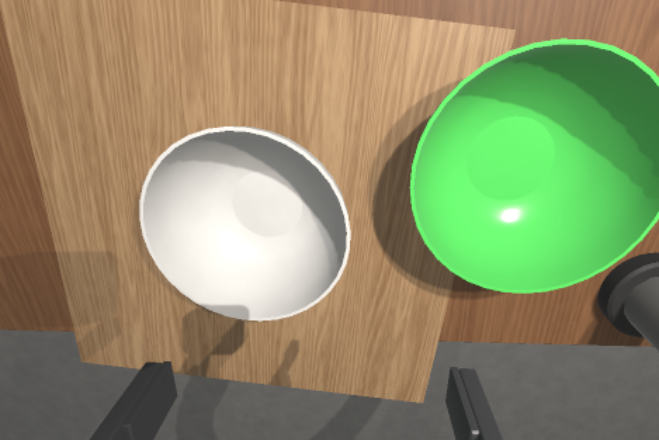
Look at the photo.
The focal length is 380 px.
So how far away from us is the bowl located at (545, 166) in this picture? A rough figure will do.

342 mm

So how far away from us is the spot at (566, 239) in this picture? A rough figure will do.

335 mm

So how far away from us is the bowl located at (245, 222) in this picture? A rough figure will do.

378 mm

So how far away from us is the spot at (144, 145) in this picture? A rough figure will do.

356 mm

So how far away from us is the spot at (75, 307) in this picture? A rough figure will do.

434 mm

